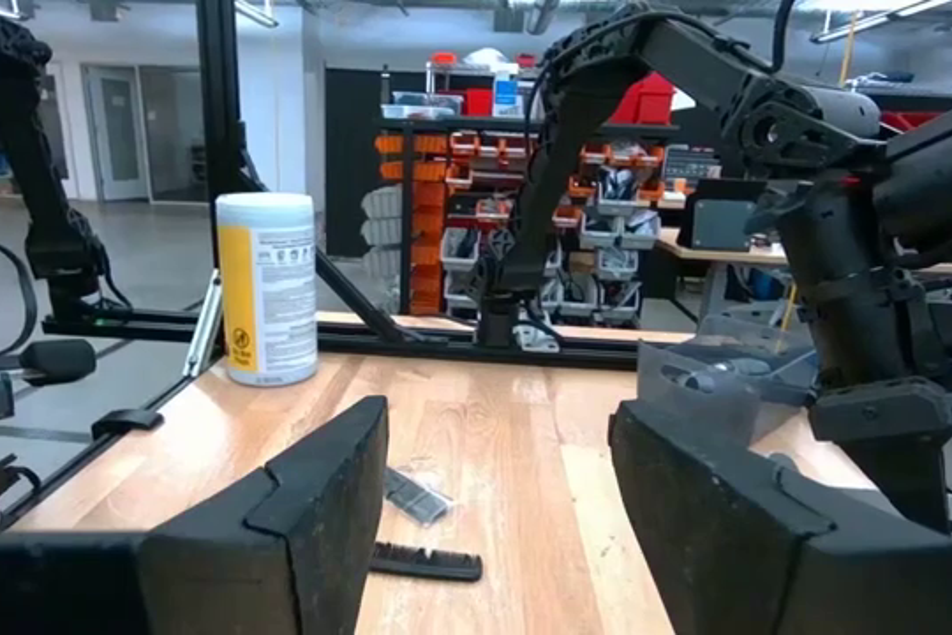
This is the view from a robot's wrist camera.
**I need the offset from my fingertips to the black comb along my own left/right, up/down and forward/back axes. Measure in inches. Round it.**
left: 2; down: 9; forward: 8

